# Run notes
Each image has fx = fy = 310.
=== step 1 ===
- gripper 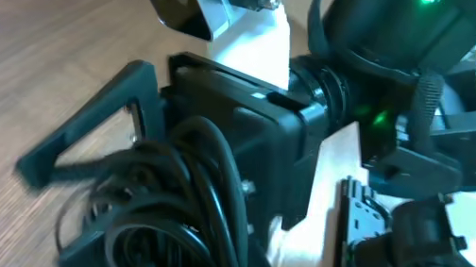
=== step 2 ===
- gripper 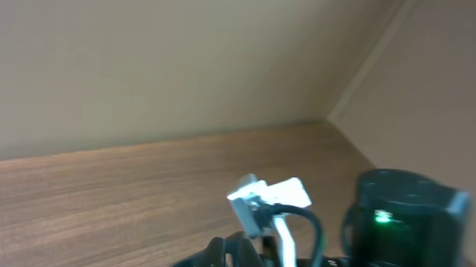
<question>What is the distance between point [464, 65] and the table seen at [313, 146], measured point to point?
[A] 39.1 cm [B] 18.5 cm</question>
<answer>A</answer>
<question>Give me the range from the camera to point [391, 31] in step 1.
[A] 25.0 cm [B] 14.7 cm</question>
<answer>B</answer>
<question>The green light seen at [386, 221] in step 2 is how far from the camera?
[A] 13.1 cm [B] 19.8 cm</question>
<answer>B</answer>
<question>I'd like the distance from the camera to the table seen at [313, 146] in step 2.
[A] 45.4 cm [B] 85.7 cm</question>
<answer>B</answer>
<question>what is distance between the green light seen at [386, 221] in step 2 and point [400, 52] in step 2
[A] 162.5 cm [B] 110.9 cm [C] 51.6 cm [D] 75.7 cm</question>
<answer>D</answer>
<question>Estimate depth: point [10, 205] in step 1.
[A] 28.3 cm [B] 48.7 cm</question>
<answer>A</answer>
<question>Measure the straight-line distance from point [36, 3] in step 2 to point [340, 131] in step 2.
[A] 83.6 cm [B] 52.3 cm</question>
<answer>A</answer>
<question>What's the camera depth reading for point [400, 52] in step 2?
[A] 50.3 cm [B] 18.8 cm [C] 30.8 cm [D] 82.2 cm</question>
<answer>D</answer>
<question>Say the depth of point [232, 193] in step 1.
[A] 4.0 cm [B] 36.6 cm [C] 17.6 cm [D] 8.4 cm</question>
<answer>D</answer>
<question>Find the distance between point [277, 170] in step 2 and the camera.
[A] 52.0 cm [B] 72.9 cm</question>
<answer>B</answer>
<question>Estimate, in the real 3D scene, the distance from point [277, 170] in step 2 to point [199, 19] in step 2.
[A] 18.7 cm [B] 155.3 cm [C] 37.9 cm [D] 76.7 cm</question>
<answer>C</answer>
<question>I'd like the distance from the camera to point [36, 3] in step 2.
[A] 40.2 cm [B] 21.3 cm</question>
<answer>A</answer>
